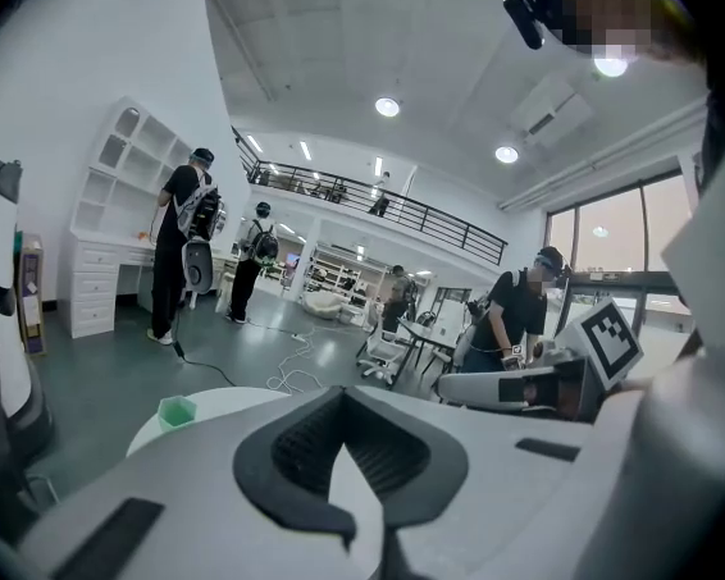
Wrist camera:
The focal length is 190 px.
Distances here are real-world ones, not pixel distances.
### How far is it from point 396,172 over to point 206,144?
Just about 570 centimetres.

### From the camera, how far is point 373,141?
The depth is 460 centimetres.

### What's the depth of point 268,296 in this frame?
It's 432 centimetres away.

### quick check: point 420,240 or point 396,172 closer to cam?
Point 420,240 is closest.

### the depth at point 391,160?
I'd estimate 552 centimetres.

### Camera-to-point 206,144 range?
Point 206,144 sits about 157 centimetres away.

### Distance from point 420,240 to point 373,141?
Around 305 centimetres.

